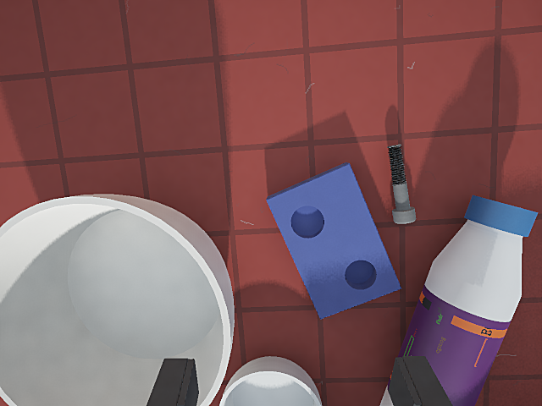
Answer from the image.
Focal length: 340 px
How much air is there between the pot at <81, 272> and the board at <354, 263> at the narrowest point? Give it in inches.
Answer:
1.4in
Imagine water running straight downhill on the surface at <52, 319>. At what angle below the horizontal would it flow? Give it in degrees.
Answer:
72°
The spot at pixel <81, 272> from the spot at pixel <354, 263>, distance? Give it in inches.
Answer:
6.8in
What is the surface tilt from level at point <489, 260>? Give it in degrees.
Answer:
27°
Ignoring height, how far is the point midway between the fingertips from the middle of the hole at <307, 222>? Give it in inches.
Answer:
1.6in
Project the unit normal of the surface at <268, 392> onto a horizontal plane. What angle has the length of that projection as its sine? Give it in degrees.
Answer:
0°
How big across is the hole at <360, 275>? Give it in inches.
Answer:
0.7in
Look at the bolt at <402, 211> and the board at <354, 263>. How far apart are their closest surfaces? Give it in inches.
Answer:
0.5in
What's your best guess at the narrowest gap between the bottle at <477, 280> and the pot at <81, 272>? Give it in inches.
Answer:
3.9in
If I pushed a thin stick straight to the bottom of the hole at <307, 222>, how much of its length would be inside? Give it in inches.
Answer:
0.2in
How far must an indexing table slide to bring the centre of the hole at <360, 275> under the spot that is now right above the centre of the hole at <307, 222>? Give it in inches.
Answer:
1.8in
